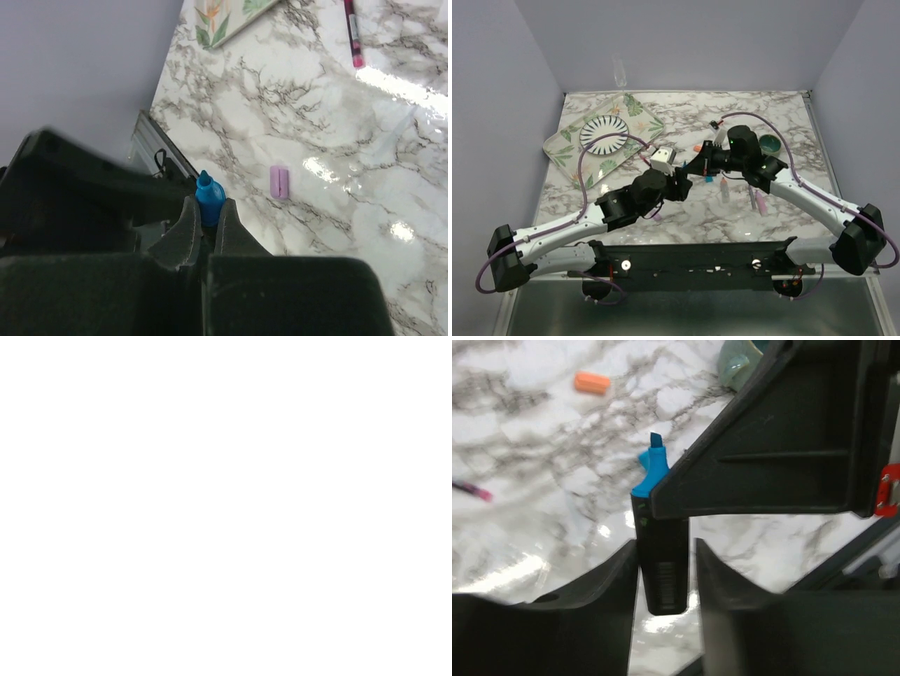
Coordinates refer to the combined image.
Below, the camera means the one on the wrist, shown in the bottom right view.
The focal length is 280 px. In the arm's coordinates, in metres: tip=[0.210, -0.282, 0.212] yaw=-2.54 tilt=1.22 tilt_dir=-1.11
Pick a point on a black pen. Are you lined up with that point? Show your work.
Black pen: pixel (662, 550)
Where the gripper would land if lowered vertically: (666, 545)
Error right in the image ≈ -0.006 m
Error up in the image ≈ -0.005 m
Image right, in the arm's axes = (cos(yaw), sin(yaw)) = (cos(-2.54), sin(-2.54)) = (-0.824, -0.566)
Image up, in the arm's axes = (-sin(yaw), cos(yaw)) = (0.566, -0.824)
Move = error right × image right + error up × image up = -0.006 × (-0.824, -0.566) + (-0.005) × (0.566, -0.824) = (0.002, 0.008) m
Target = tip + move = (0.210, -0.282) + (0.002, 0.008) = (0.212, -0.274) m
Distance to move = √(0.002² + 0.008²) = 0.008 m
Lined up (within 0.02 m)? 0.008 < 0.02, so yes
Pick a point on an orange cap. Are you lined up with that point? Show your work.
Orange cap: pixel (592, 383)
Where the gripper would land if lowered vertically: (666, 545)
Error right in the image ≈ -0.049 m
Error up in the image ≈ 0.245 m
Image right, in the arm's axes = (cos(yaw), sin(yaw)) = (cos(-2.54), sin(-2.54)) = (-0.824, -0.566)
Image up, in the arm's axes = (-sin(yaw), cos(yaw)) = (0.566, -0.824)
Move = error right × image right + error up × image up = -0.049 × (-0.824, -0.566) + 0.245 × (0.566, -0.824) = (0.179, -0.174) m
Target = tip + move = (0.210, -0.282) + (0.179, -0.174) = (0.389, -0.456) m
Distance to move = √(0.179² + (-0.174)²) = 0.250 m
Lined up (within 0.02 m)? 0.250 ≥ 0.02, so no
